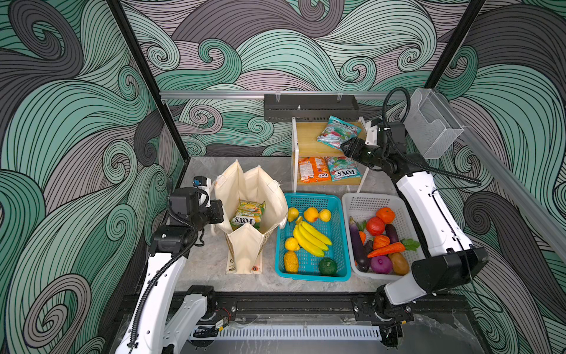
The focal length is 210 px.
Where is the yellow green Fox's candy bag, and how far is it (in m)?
(247, 211), 0.882 m
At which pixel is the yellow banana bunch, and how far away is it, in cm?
(311, 241), 87.8 cm
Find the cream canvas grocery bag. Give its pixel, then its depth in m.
(245, 246), 0.765 m
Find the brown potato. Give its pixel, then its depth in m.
(401, 267), 0.794 m
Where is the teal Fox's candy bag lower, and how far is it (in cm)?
(342, 168), 93.1 cm
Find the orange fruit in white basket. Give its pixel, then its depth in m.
(387, 215), 0.927 m
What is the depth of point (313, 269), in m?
0.842
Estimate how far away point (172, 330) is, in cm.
49.6
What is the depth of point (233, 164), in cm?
80.8
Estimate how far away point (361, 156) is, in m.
0.663
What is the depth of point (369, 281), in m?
0.815
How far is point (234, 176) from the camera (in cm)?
81.6
